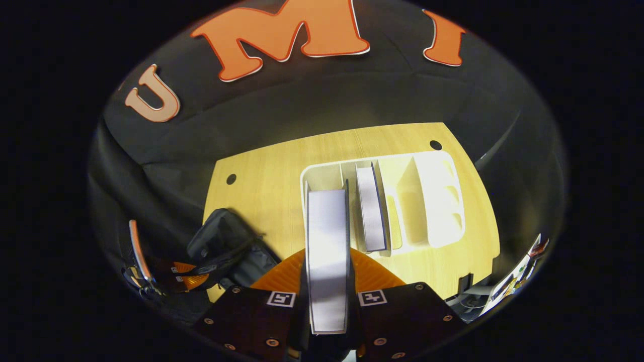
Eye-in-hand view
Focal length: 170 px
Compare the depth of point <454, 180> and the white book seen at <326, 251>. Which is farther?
Point <454, 180>.
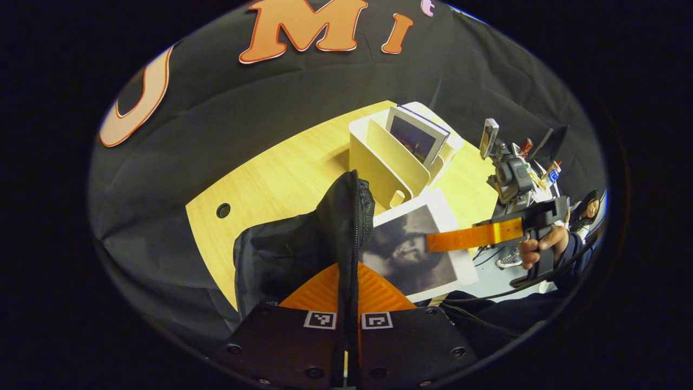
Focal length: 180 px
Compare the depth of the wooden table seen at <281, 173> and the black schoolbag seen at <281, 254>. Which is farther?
The wooden table.
